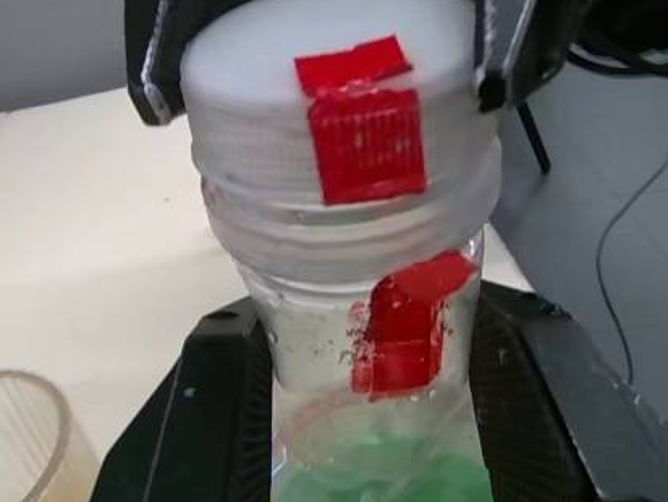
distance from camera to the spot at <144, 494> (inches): 2.4
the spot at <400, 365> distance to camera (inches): 3.2
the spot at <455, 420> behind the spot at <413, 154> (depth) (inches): 1.2
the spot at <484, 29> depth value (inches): 2.6
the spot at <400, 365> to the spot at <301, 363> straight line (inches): 0.5
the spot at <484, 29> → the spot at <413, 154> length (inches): 0.6
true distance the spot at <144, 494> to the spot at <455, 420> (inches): 1.9
